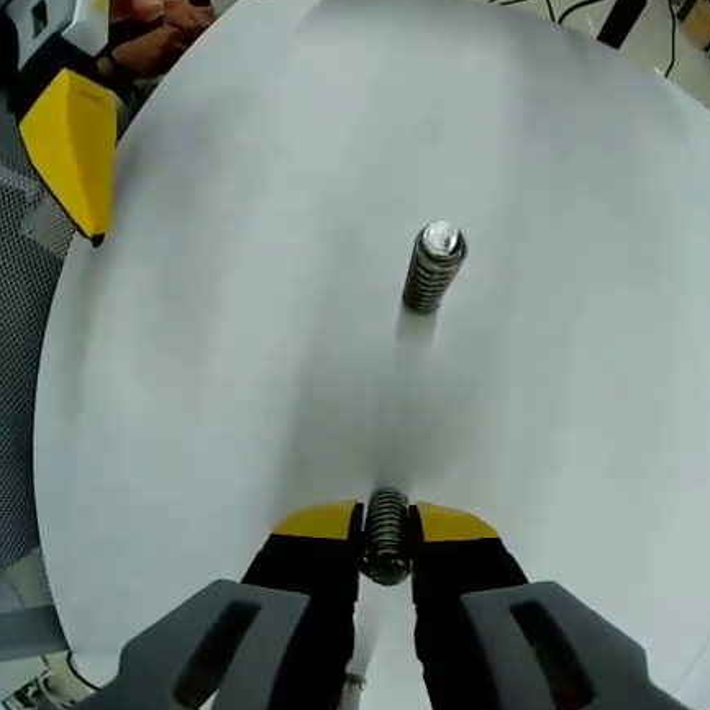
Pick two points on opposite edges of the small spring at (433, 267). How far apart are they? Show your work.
True span ≈ 1.4 cm
Opposite edges: (412, 257), (453, 278)
Span in pixels = √((453 − 412)² + (278 − 257)²) = 46 px
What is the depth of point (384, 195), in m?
0.155
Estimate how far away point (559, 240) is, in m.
0.151
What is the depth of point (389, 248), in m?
0.151
